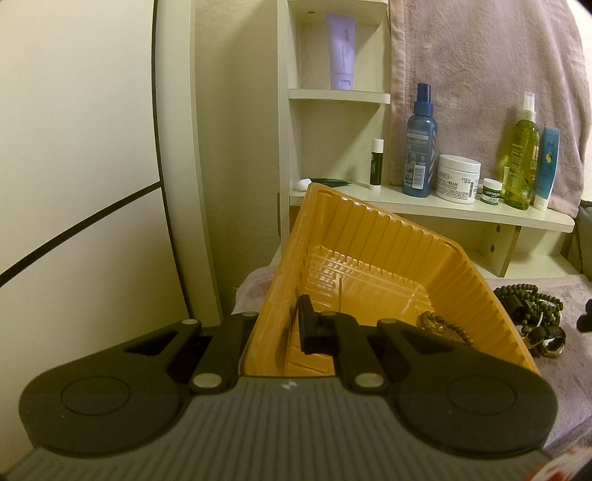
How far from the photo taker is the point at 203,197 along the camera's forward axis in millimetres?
464

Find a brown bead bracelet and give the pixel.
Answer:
[440, 326]

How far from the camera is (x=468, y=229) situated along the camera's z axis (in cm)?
39.1

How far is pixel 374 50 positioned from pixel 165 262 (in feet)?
1.537

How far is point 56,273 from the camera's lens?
21.8 centimetres

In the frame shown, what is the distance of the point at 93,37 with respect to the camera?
0.200 m

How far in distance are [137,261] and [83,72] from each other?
10.86 inches

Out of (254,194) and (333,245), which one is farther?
(254,194)

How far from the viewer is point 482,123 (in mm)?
307

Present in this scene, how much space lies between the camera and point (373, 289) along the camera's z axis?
26.9 centimetres

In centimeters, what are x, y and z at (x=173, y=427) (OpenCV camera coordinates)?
(-2.3, 3.9, 4.2)

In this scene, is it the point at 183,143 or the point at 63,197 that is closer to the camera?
the point at 63,197

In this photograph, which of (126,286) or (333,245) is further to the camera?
(126,286)

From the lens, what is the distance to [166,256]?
1.434 ft

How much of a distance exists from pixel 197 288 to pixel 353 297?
351 mm

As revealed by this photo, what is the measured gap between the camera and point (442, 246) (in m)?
0.293

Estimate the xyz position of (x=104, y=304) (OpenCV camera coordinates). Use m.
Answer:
(-0.242, 0.092, 0.294)

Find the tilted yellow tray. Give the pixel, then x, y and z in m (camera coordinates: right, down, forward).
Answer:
(370, 241), at (0.094, 0.008, 0.308)

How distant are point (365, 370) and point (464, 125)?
1.297ft
